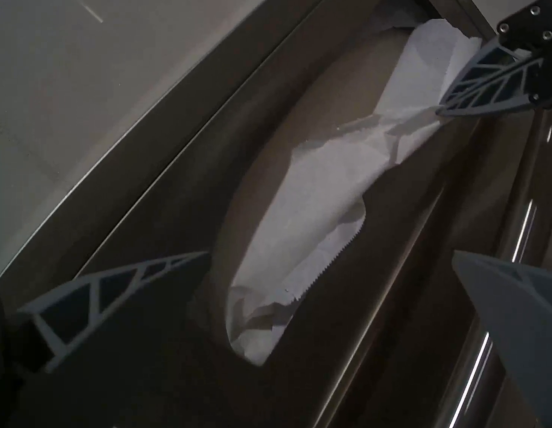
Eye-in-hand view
Relative to the camera, the point at [117, 344] sits at a depth of 7.9 centimeters.
The straight-line distance between the point at [131, 256] and the point at [117, 344] is 11.7 centimeters.
Comparing the point at [349, 332] and the point at [212, 72], the smaller distance from the camera belongs to the point at [212, 72].
